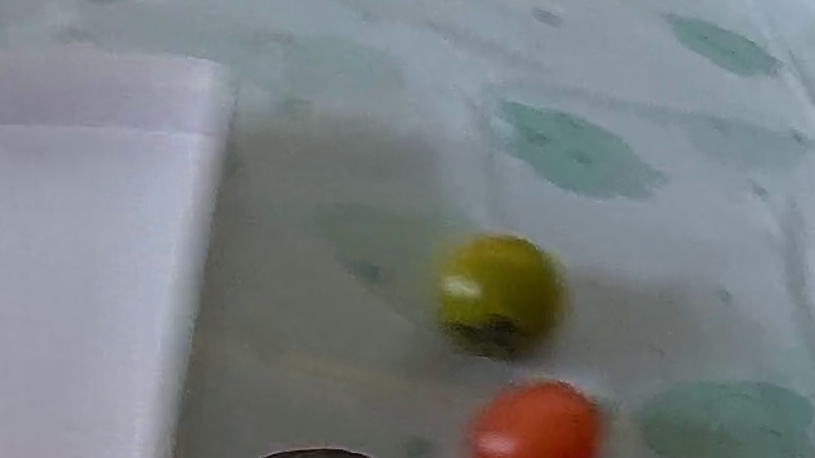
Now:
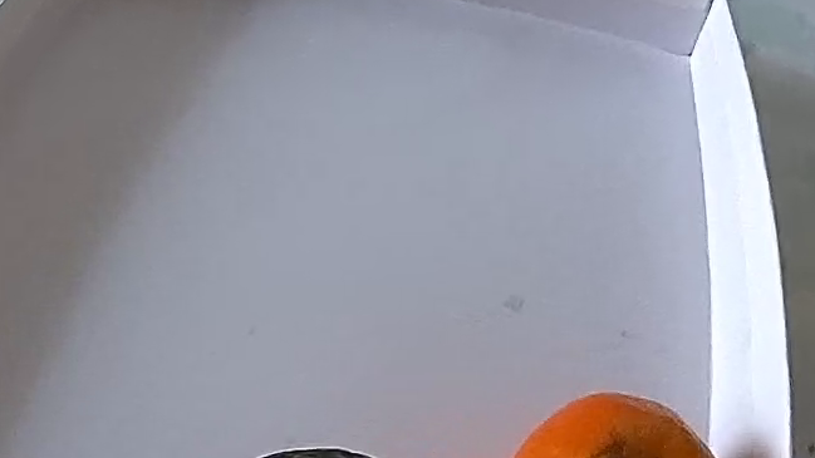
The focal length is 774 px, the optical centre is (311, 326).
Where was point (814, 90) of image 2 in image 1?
[369, 134]
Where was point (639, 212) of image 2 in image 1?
[118, 308]
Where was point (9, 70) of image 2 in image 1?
out of view
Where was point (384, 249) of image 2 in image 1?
out of view
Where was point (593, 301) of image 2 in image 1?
[54, 401]
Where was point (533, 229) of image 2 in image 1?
[13, 342]
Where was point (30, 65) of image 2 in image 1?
out of view
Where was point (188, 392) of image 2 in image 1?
out of view
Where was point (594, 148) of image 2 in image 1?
[87, 253]
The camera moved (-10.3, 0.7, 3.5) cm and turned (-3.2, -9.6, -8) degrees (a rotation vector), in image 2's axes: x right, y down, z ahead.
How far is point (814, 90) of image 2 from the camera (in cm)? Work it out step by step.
Match in image 1: (369, 134)
Lens distortion: too large to triangulate
Depth by eye ≈ 22.2 cm
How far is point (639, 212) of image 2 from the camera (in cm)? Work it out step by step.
Match in image 1: (118, 308)
Lens distortion: too large to triangulate
Depth by eye ≈ 19.0 cm
